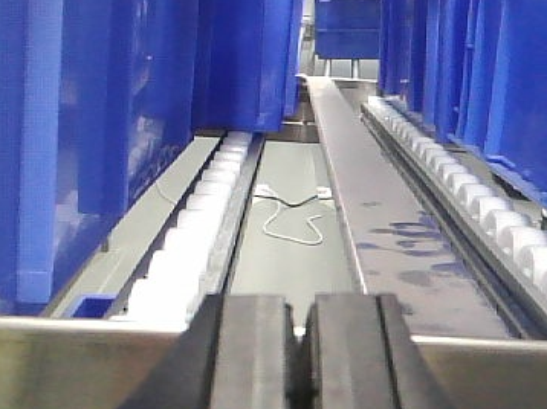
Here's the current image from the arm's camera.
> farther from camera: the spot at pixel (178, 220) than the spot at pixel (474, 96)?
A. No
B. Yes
A
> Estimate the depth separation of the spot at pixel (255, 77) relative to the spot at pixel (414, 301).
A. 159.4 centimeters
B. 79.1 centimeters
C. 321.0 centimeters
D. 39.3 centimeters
D
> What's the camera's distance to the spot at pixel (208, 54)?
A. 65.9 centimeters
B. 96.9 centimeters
A
